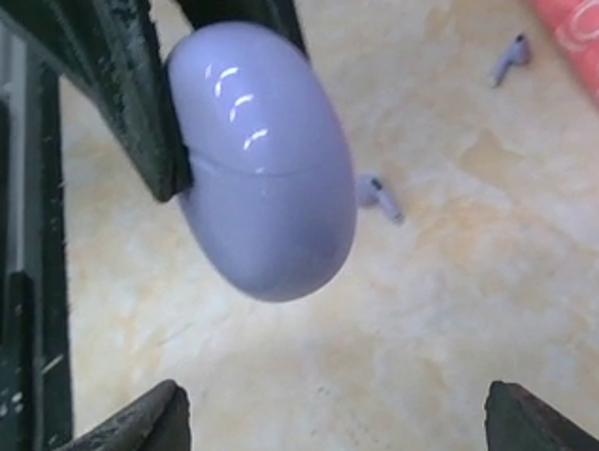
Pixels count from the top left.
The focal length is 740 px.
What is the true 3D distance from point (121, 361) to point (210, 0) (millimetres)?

273

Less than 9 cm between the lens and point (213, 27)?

no

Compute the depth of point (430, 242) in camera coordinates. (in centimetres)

37.0

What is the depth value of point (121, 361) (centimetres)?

38.6

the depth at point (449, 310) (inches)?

13.6

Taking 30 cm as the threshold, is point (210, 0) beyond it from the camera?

no

